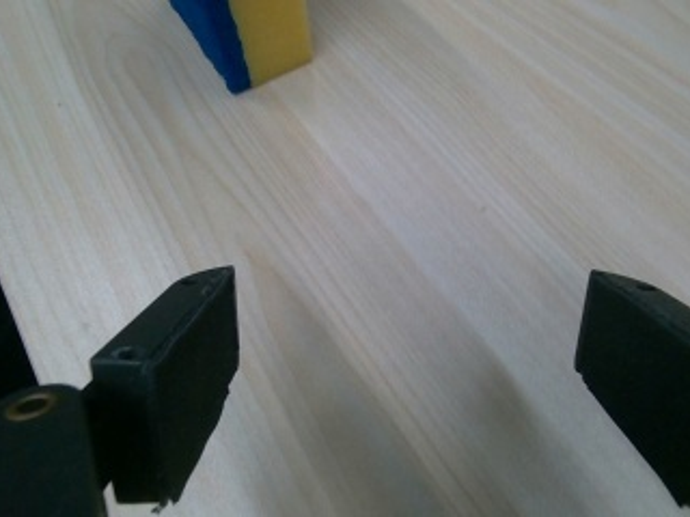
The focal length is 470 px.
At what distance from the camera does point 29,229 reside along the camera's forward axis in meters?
0.15

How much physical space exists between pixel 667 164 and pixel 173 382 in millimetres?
162

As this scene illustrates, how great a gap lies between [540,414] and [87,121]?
0.18 meters

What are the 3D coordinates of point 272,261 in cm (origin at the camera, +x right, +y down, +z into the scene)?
(-2.2, 0.1, 14.4)

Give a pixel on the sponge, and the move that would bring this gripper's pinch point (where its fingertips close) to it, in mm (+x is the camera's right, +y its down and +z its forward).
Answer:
[244, 39], offset (-46, -79, 45)

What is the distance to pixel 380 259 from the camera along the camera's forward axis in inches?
5.61

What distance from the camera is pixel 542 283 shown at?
0.14 metres

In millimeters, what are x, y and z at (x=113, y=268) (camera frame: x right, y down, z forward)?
(-72, 3, 147)

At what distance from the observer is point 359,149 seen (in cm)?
15.9

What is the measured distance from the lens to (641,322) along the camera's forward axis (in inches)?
3.02

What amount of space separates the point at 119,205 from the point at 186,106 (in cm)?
4.4

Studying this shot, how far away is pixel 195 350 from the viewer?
7.6 centimetres

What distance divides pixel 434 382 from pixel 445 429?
12 mm

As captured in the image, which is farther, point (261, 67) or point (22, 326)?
point (261, 67)

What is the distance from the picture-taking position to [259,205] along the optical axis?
0.15 m

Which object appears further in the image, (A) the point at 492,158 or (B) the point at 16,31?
(B) the point at 16,31

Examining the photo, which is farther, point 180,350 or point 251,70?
point 251,70

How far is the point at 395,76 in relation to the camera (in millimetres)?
172
